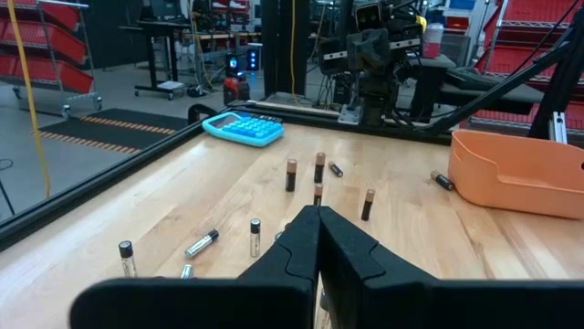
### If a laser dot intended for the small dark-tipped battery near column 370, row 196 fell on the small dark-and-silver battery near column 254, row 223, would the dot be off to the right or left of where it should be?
Left

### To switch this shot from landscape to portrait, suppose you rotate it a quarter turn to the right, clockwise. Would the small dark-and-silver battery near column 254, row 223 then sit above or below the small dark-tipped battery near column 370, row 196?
Above

